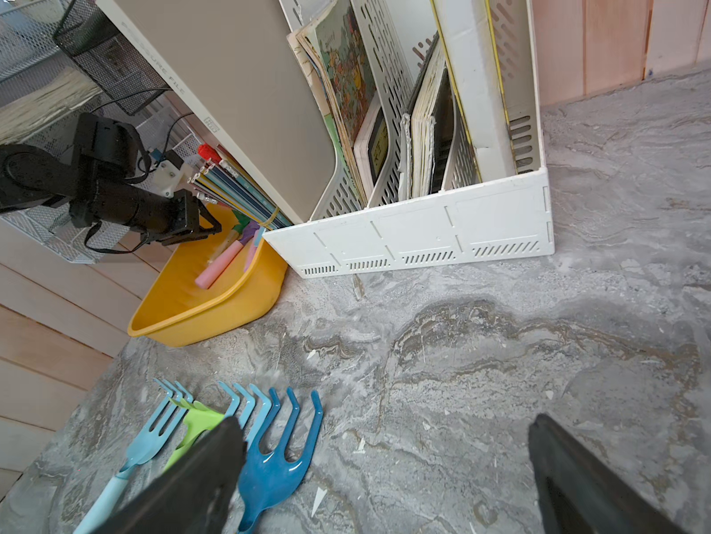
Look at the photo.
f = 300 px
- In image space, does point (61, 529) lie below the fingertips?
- Yep.
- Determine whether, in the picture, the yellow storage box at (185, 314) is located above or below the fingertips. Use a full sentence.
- In the picture, the yellow storage box at (185, 314) is above the fingertips.
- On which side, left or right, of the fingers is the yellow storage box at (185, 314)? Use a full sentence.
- From the hand's current position, the yellow storage box at (185, 314) is to the left.
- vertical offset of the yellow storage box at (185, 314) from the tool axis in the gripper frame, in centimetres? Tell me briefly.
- The gripper should go 14.6 cm down.
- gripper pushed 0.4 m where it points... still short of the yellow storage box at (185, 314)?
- nope
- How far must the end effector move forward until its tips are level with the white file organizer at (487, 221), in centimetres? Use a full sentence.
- The gripper's remaining advance to be level with the white file organizer at (487, 221) is 20.3 cm.
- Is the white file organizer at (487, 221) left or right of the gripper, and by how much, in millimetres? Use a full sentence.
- Laterally, the white file organizer at (487, 221) lies away from the gripper tips by 90 mm to the right.
